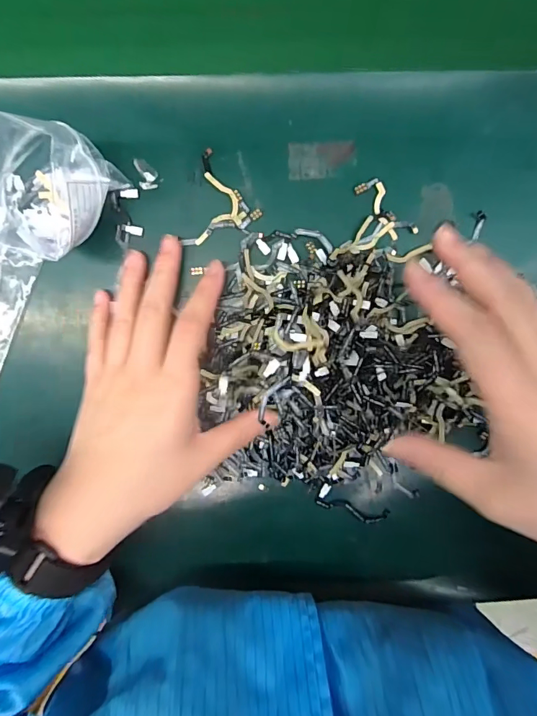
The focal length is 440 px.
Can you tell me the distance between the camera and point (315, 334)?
0.27 metres

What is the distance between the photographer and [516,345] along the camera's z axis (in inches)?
8.09

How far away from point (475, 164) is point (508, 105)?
0.145 ft

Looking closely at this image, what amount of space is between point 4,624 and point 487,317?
0.955 feet

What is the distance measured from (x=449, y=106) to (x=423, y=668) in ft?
1.07

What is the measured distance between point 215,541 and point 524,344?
0.774 feet

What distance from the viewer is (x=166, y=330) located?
0.27 metres

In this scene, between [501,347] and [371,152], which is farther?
[371,152]

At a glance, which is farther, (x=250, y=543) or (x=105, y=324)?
(x=250, y=543)

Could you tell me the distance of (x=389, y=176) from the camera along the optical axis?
0.29 meters

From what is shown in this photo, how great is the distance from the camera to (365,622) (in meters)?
0.25

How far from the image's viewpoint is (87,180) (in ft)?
0.80

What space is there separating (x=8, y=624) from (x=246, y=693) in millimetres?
130

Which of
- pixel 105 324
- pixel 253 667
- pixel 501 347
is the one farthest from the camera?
pixel 105 324

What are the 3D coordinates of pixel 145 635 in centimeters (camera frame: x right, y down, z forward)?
(-7.2, 16.3, 25.9)

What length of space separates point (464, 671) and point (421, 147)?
0.988ft

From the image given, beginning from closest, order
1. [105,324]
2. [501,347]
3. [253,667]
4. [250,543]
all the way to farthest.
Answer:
[501,347] < [253,667] < [105,324] < [250,543]

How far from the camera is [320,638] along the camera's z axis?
0.792ft

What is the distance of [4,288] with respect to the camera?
11.38 inches

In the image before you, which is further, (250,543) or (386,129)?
(250,543)

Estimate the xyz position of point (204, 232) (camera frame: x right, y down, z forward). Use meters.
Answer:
(-0.042, -0.082, 0.289)

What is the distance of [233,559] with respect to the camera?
315 mm

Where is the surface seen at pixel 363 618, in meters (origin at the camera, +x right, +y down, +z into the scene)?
(0.054, 0.149, 0.251)
